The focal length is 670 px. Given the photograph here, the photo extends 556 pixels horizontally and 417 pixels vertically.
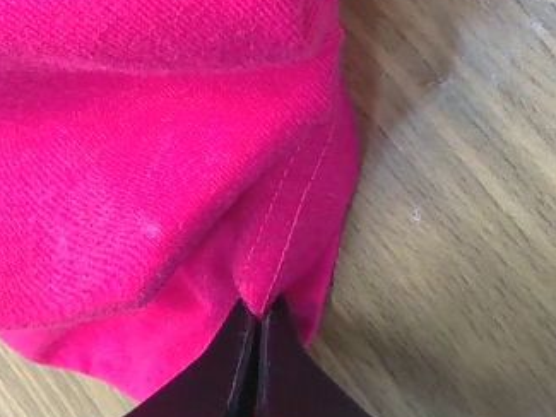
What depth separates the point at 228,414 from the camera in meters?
0.085

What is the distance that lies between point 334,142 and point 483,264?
37mm

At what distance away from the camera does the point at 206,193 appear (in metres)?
0.106

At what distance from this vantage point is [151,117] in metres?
0.101

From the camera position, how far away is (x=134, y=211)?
0.108 meters

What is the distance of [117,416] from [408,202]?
0.378 feet

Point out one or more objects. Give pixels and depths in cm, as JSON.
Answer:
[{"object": "crimson-pink shirt", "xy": [28, 67], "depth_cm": 8.4}]

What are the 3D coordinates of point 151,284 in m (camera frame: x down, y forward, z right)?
(0.013, 0.117, -0.022)

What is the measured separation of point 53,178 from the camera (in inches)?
4.22

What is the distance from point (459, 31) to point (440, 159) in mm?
23

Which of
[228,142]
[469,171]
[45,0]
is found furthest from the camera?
[469,171]

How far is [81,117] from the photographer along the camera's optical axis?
0.335ft

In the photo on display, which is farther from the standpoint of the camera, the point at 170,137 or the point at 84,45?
the point at 170,137

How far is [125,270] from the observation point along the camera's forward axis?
0.114m

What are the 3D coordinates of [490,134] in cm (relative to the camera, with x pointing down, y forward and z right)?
(-1.3, 11.8, 3.7)

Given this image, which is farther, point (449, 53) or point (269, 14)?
point (449, 53)

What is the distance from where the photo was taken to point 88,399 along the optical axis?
0.655ft

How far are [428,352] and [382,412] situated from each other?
0.066 feet
